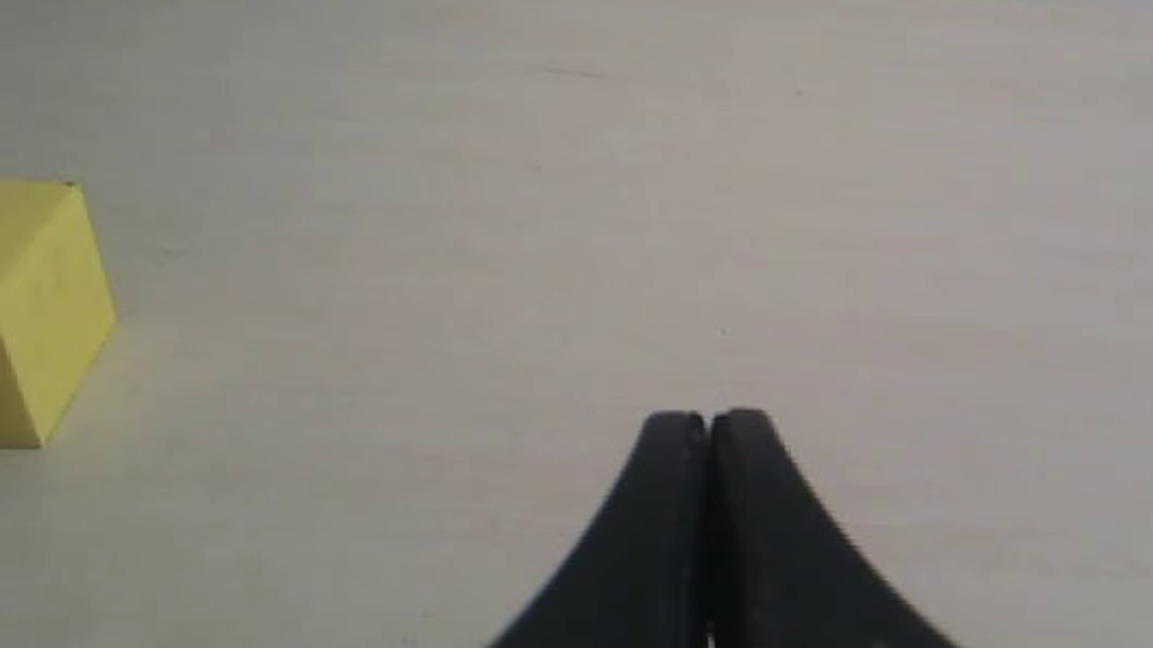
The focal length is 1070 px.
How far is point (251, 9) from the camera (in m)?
0.572
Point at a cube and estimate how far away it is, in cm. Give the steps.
Pixel: (42, 306)
Endpoints: (58, 182), (58, 426)
Size in the image = 426 - 182 = 244 px
Physical size ≈ 7.3 cm
Depth = focal length × physical size / size in the image = 1070 × 7.3 / 244 = 32.0 cm
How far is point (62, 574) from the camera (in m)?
0.279
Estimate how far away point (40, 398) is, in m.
0.310
